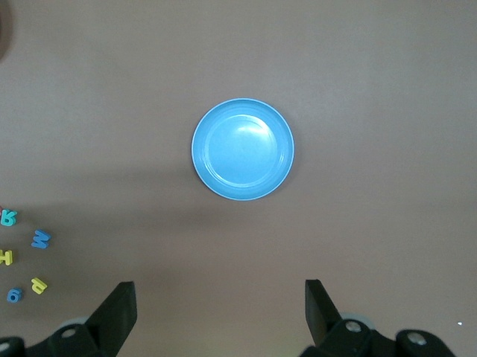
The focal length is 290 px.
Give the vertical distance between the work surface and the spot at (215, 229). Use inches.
about 0.0 in

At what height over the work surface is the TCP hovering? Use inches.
about 16.8 in

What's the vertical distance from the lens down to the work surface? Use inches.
about 22.8 in

